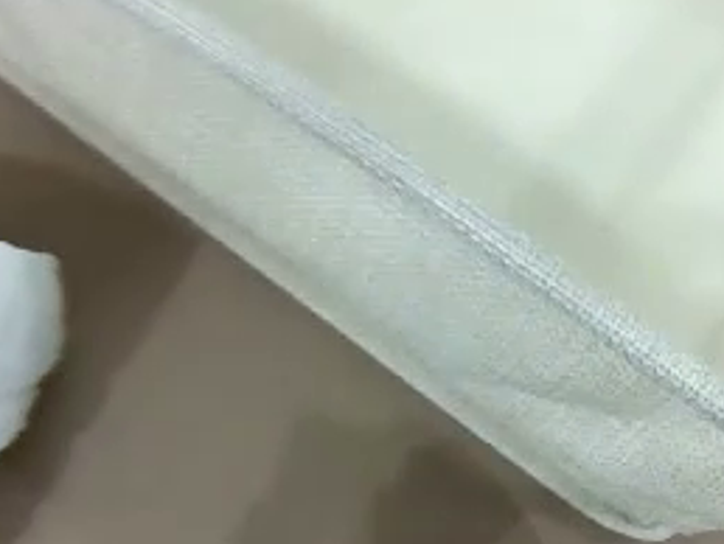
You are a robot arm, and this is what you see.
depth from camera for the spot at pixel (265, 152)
18.4 cm.
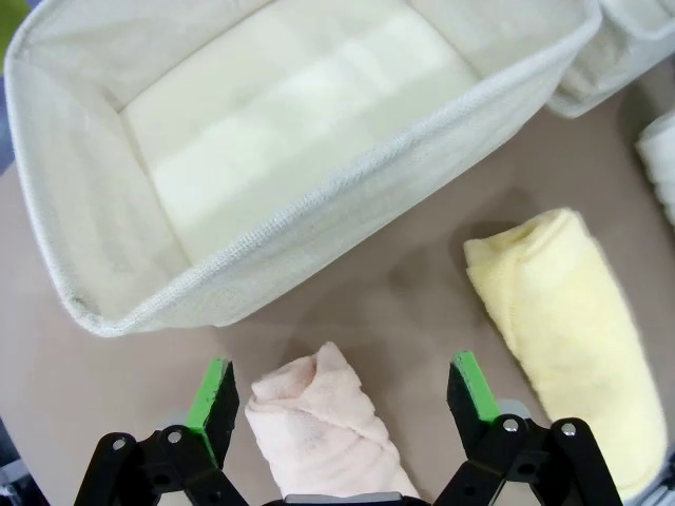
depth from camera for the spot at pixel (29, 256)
28.1 cm.
